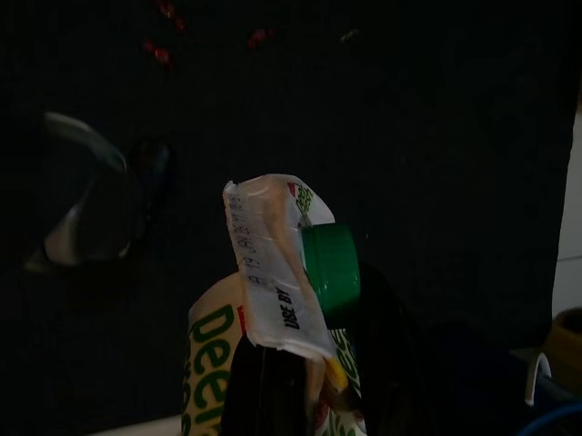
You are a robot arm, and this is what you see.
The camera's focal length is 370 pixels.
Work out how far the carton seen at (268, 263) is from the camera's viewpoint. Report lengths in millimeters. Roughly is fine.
77 mm
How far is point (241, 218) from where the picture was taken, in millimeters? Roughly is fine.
93 mm
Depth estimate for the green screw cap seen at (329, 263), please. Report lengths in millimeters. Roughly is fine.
82 mm
